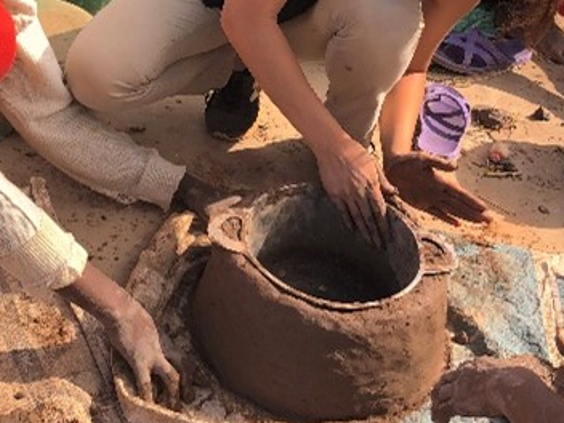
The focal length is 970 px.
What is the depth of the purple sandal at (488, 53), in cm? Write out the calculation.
Endpoints: (435, 52), (531, 52)
Actual size ~ 36.6 cm
Apparent size = 531 - 435 = 96 px
Distance from the camera = focal length * actual size / apparent size = 970 * 36.6 / 96 = 369.8 cm
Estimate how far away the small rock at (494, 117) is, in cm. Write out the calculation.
Endpoints: (471, 114), (513, 123)
Actual size ~ 15.3 cm
Apparent size = sqrt((513 - 471)**2 + (123 - 114)**2) = 43 px
Distance from the camera = focal length * actual size / apparent size = 970 * 15.3 / 43 = 345.1 cm
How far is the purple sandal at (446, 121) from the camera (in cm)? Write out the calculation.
Endpoints: (451, 86), (435, 157)
Actual size ~ 23.9 cm
Apparent size = sqrt((451 - 435)**2 + (157 - 86)**2) = 73 px
Distance from the camera = focal length * actual size / apparent size = 970 * 23.9 / 73 = 317.6 cm
